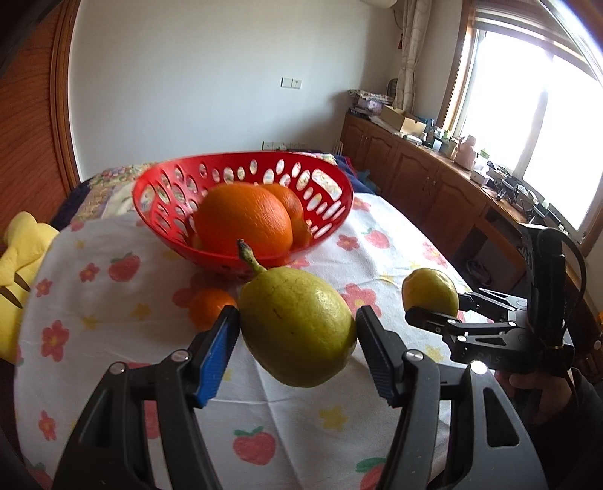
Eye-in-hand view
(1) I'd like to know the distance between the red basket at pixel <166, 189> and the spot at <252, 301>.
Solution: about 232 millimetres
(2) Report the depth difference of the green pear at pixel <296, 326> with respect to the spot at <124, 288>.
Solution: about -120 millimetres
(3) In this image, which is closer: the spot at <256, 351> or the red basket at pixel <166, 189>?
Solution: the spot at <256, 351>
